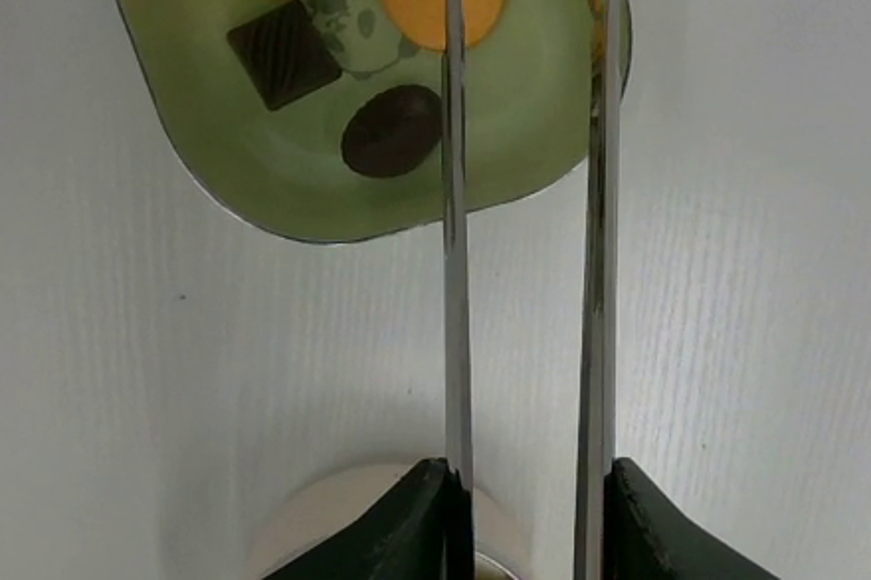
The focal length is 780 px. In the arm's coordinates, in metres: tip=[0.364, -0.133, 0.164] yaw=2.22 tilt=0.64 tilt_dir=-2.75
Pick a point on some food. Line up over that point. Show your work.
Food: pixel (280, 50)
Where the gripper would land: (457, 332)
Error right in the image ≈ -0.055 m
Error up in the image ≈ 0.097 m
Image right, in the arm's axes = (cos(yaw), sin(yaw)) = (cos(2.22), sin(2.22)) = (-0.605, 0.797)
Image up, in the arm's axes = (-sin(yaw), cos(yaw)) = (-0.797, -0.605)
Move = error right × image right + error up × image up = -0.055 × (-0.605, 0.797) + 0.097 × (-0.797, -0.605) = (-0.044, -0.103) m
Target = tip + move = (0.364, -0.133) + (-0.044, -0.103) = (0.320, -0.236) m
Distance to move = √((-0.044)² + (-0.103)²) = 0.112 m
Lined up before the move (within 0.02 m)? 0.112 ≥ 0.02, so no
